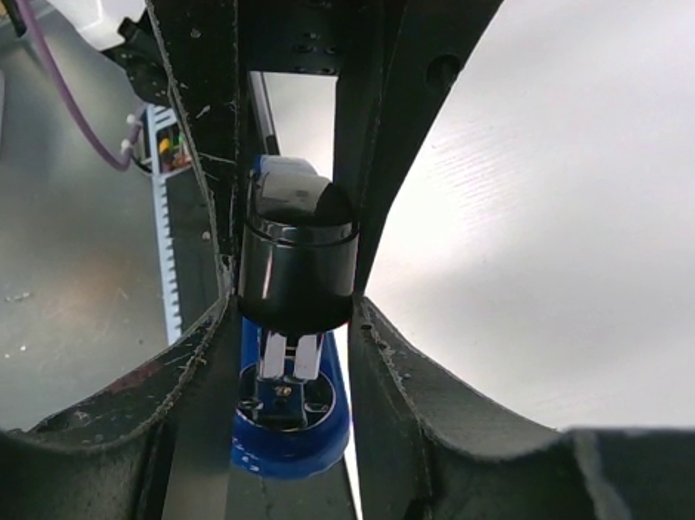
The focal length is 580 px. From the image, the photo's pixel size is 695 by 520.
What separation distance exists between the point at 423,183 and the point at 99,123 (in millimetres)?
363

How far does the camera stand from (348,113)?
165mm

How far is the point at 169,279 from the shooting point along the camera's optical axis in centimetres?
50.0

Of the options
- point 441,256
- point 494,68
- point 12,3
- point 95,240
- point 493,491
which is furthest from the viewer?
point 12,3

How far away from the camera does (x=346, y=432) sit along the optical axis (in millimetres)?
153

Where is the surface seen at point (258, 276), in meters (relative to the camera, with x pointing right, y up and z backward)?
(-0.020, -0.004, -0.131)

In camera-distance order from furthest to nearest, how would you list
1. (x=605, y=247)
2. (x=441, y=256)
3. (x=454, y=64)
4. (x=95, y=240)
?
(x=95, y=240) > (x=441, y=256) > (x=605, y=247) > (x=454, y=64)

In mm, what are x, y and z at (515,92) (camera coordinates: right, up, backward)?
(130, 130, -451)

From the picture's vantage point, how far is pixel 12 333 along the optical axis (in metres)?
0.54

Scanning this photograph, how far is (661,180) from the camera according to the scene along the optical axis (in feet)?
1.30

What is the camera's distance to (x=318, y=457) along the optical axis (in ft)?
0.48

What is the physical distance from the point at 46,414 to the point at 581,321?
0.44m

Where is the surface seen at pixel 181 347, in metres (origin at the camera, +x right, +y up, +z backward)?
(-0.030, -0.016, -0.104)

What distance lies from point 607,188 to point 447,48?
0.33m

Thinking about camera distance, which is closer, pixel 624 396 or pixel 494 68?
pixel 624 396

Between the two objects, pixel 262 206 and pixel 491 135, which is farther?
pixel 491 135

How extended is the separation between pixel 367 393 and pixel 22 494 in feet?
0.23

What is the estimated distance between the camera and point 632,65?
42.7 cm

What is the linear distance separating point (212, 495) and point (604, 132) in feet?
1.33

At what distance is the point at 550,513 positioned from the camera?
39 mm

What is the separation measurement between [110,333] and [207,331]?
43.5cm

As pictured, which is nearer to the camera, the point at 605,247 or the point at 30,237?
the point at 605,247

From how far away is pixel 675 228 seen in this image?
0.39 metres
